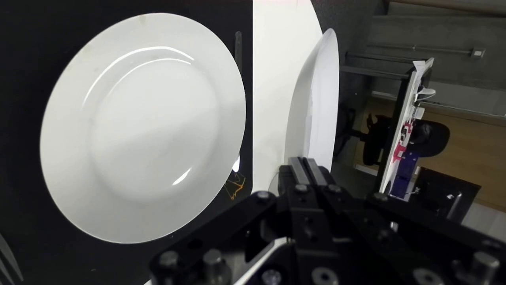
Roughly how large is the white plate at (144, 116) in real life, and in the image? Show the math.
True size: about 22.7 cm
Opposite edges: (89, 234), (196, 22)
Size in the image = sqrt((196 - 89)^2 + (234 - 22)^2) = 237 px
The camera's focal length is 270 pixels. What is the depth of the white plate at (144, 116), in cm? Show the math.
Depth = focal length * true size / size in the image = 270 * 22.7 / 237 = 25.9 cm
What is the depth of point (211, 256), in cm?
8.4
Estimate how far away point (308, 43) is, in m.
0.518
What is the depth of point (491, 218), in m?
3.344
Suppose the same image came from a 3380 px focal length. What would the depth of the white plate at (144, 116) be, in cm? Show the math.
Depth = focal length * true size / size in the image = 3380 * 22.7 / 237 = 323.7 cm
